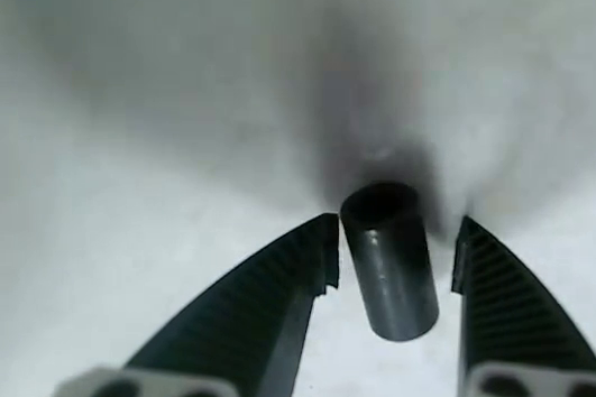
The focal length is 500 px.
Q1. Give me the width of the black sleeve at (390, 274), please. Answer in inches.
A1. 0.7 inches wide.

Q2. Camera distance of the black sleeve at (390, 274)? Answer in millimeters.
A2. The depth is 117 millimeters.

